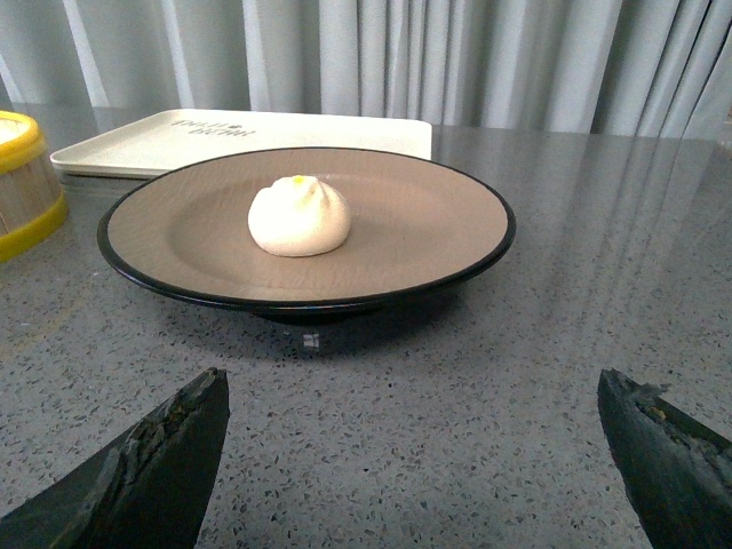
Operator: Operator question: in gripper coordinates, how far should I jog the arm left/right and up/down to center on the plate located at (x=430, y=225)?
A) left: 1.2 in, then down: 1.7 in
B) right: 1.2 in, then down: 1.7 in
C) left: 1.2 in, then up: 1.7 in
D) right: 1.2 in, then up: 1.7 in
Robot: B
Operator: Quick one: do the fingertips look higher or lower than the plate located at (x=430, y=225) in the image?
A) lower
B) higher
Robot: A
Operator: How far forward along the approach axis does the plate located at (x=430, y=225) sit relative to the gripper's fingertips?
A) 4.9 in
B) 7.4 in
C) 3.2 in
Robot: B
